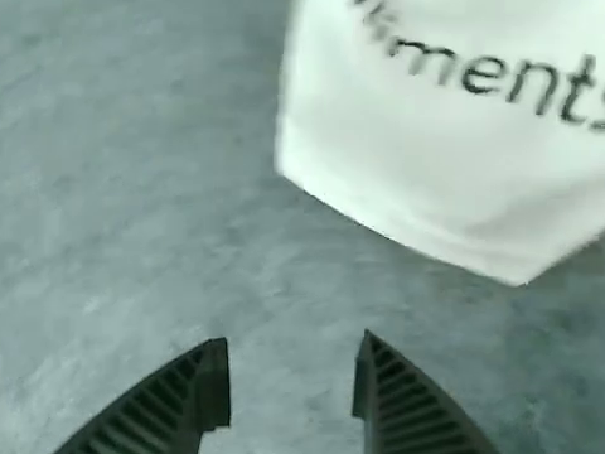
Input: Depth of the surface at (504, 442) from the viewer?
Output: Approximately 22.0 centimeters.
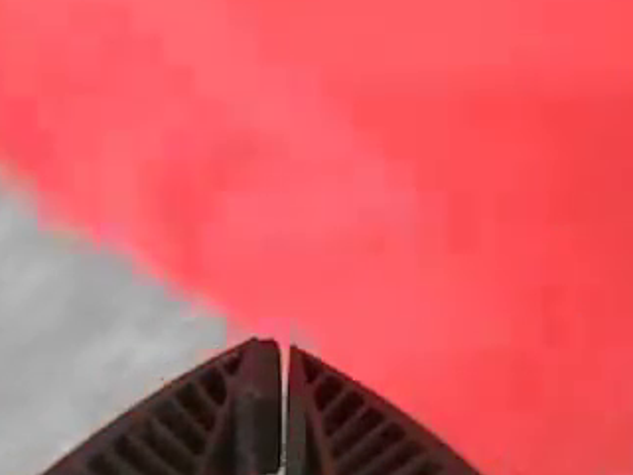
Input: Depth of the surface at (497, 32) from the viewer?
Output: Approximately 20.2 centimeters.
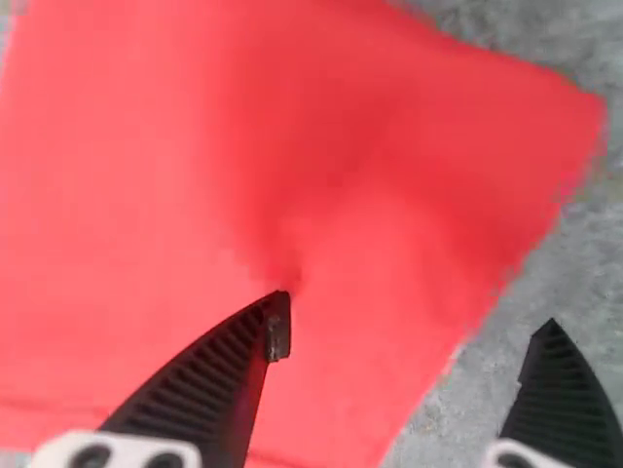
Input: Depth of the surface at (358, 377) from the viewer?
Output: Approximately 16.5 centimeters.
